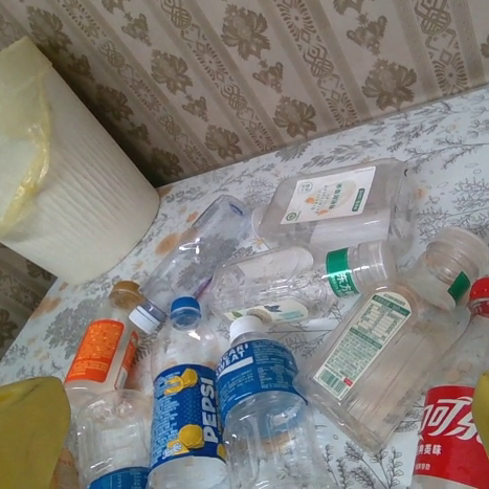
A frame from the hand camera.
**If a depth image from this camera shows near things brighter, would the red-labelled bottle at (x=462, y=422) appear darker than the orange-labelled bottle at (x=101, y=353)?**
no

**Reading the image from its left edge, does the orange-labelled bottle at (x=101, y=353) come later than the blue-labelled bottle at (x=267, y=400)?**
no

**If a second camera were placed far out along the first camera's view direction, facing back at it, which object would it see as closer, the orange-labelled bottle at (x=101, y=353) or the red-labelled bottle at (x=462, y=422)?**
the orange-labelled bottle

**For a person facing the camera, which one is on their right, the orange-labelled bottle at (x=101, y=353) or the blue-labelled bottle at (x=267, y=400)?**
the orange-labelled bottle

